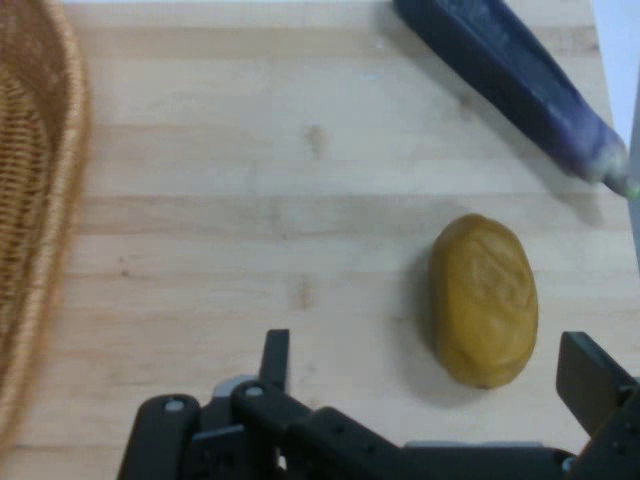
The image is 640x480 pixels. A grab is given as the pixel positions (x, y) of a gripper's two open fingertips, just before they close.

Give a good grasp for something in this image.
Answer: [[409, 342], [536, 264]]

